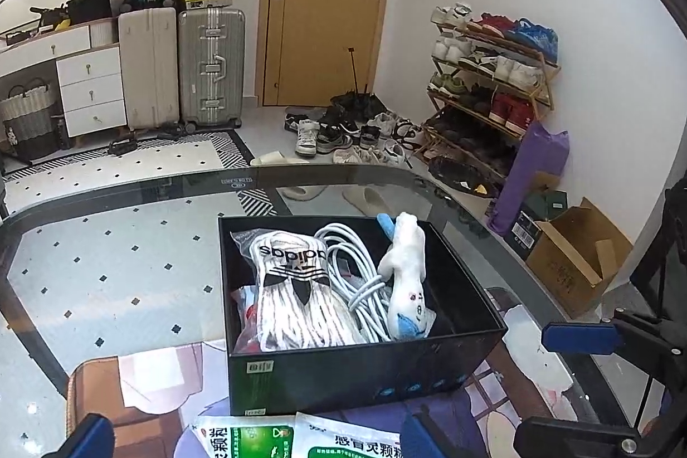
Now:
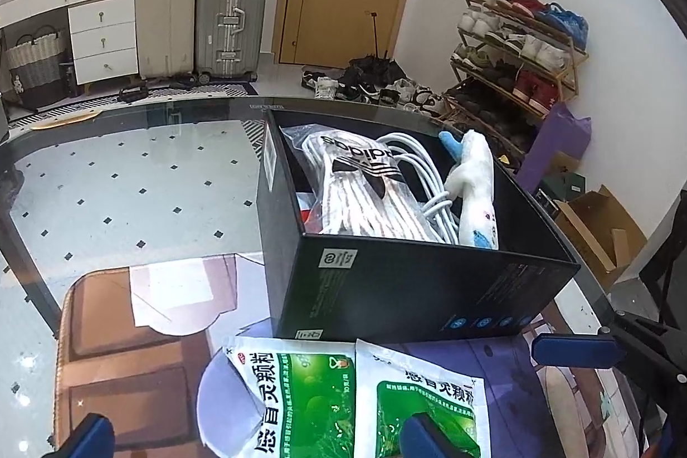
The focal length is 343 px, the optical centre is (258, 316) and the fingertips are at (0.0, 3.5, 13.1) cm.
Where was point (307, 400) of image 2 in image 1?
out of view
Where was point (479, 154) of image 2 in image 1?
[407, 239]
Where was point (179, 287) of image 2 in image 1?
[157, 373]
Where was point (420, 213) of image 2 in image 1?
[344, 307]
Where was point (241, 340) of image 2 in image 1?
[203, 418]
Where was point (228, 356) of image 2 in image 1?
[193, 431]
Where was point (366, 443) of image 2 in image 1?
out of view
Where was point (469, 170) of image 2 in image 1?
[396, 256]
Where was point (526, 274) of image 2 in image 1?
[443, 349]
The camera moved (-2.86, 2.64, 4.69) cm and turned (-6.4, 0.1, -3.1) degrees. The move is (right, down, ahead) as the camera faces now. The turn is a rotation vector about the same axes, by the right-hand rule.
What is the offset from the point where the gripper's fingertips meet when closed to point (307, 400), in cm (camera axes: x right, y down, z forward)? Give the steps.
Same point in image 1: out of view, so can't triangulate
Depth ~ 14.2 cm
Right of the camera = (x - centre x) * depth / focal length = (307 - 258) * 14.2 / 343 = 2.0 cm
Down from the camera = (y - centre y) * depth / focal length = (400 - 316) * 14.2 / 343 = 3.5 cm
Offset = (right, down, depth) - fingertips = (2.0, 3.5, 14.2) - (0.0, 3.5, 13.1) = (2.0, 0.0, 1.1) cm
Between the fingers? maybe
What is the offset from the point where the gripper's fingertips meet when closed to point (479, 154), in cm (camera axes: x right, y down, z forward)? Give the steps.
Same point in image 1: (407, 239)
Lens distortion: too large to triangulate
Depth ~ 15.5 cm
Right of the camera ~ 13.1 cm
Down from the camera ~ -9.6 cm
Offset = (right, down, depth) - fingertips = (13.1, -9.6, 15.5) - (0.0, 3.5, 13.1) = (13.1, -13.1, 2.4) cm
Between the fingers? no
